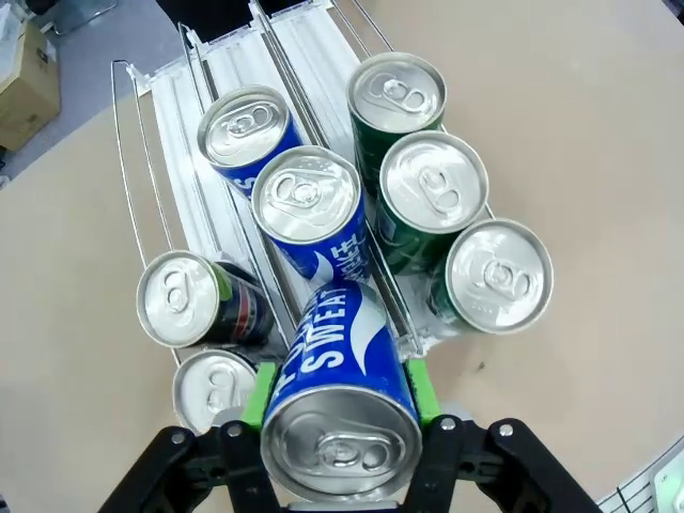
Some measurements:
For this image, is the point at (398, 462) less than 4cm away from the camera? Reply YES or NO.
NO.
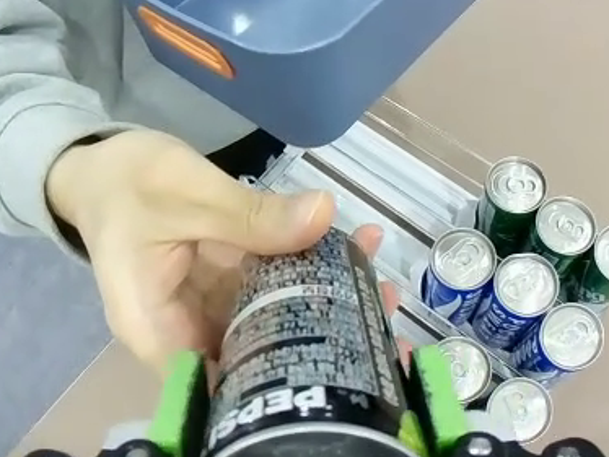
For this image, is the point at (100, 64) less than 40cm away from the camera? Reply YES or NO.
NO.
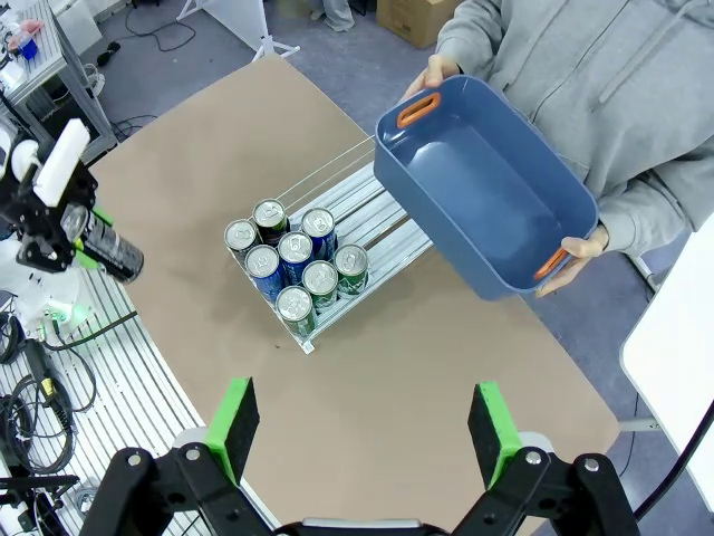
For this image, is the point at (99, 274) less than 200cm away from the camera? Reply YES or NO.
YES.
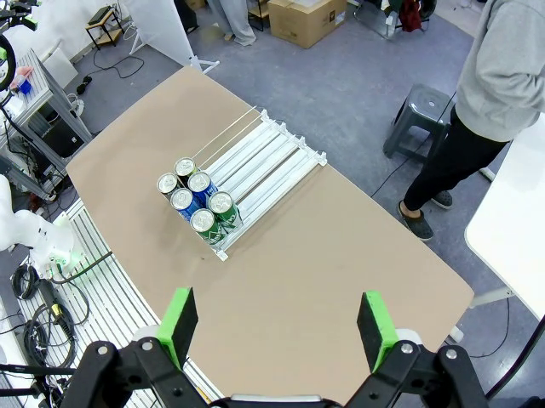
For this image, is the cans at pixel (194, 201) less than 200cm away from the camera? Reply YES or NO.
YES.
